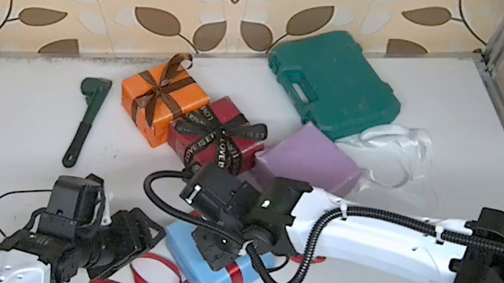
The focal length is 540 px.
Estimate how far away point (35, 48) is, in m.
1.259
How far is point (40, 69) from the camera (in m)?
1.219
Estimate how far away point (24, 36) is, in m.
1.222
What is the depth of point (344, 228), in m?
0.555
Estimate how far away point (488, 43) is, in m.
1.231
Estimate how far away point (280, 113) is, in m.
1.124
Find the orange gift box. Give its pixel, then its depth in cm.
(154, 95), 103.4 cm
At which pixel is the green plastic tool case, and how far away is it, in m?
(328, 79), 1.128 m
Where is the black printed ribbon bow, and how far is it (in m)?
(192, 124), 0.999 m
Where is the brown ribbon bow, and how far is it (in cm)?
(173, 79), 108.5 cm
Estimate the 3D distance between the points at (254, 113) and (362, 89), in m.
0.224
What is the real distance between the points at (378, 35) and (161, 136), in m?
0.545
